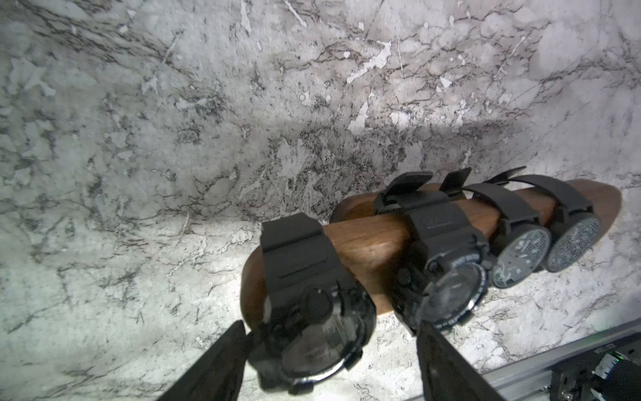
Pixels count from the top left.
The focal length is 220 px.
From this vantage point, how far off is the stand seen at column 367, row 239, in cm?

10.6 cm.

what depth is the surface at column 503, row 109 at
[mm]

217 mm.

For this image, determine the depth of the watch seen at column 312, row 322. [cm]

7.7 cm.

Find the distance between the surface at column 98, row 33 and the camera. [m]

0.129 m.

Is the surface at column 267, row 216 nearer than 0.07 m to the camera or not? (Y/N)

N.

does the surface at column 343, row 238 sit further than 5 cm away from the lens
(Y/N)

Y.

